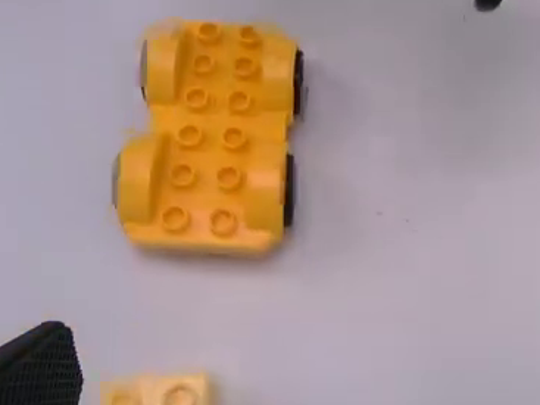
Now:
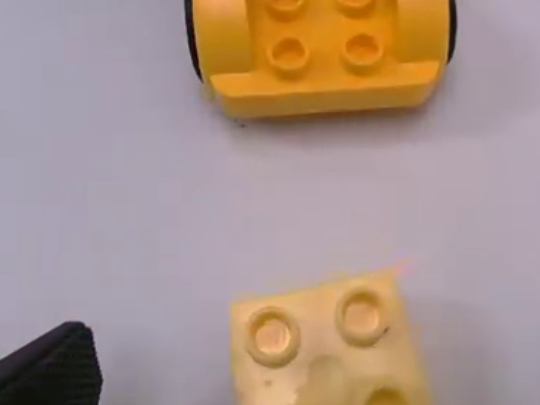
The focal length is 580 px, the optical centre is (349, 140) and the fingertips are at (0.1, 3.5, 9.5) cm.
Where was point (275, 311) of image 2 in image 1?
[126, 390]
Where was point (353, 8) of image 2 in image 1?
[224, 187]
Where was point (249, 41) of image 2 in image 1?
[148, 205]
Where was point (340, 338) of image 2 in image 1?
out of view
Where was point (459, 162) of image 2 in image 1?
[288, 297]
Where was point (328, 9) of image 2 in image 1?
[210, 184]
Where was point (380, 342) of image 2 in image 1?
out of view
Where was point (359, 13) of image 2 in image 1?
[229, 191]
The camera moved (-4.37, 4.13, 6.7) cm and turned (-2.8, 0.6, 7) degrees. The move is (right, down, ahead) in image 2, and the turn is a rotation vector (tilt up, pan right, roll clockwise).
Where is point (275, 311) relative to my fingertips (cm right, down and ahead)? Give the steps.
Same point in image 1: (126, 390)
Lens distortion: small
Corrected for the turn = (126, 390) rotated by (2.8, -0.6, -7) degrees = (154, 383)
Disparity in x = 154 - 275 = -121 px
Pixels from centre = 154 - 349 = -195 px
Depth = (focal length * move right - pixels from centre * move ahead) / disparity = (580 * (-4.37) - (-195) * 6.7) / (-121) = (-2534.6 - (-1306.5)) / (-121) = -1228.1 / (-121) = 10.1 cm
Right of the camera = (x - centre x) * depth / focal length = (275 - 349) * 10.1 / 580 = -1.3 cm
Down from the camera = (y - centre y) * depth / focal length = (311 - 140) * 10.1 / 580 = 3.0 cm
Offset = (right, down, depth) - fingertips = (-1.3, 3.0, 10.1) - (0.1, 3.5, 9.5) = (-1.4, -0.5, 0.6) cm
Would closing now pinch that exact spot? maybe
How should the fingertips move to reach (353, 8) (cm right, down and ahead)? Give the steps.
Same point in image 1: (224, 187)
Lens distortion: small
Corrected for the turn = (224, 187) rotated by (2.8, -0.6, -7) degrees = (223, 174)
Disparity in y = 174 - 8 = 166 px
Pixels from centre = 174 - 140 = 34 px
Depth = (focal length * move down - pixels from centre * move ahead) / disparity = (580 * 4.13 - 34 * 6.7) / 166 = (2395.4 - 227.8) / 166 = 2167.6 / 166 = 13.1 cm
Right of the camera = (x - centre x) * depth / focal length = (353 - 349) * 13.1 / 580 = 0.1 cm
Down from the camera = (y - centre y) * depth / focal length = (8 - 140) * 13.1 / 580 = -3.0 cm
Offset = (right, down, depth) - fingertips = (0.1, -3.0, 13.1) - (0.1, 3.5, 9.5) = (0.0, -6.5, 3.6) cm
Would closing now pinch that exact spot? no
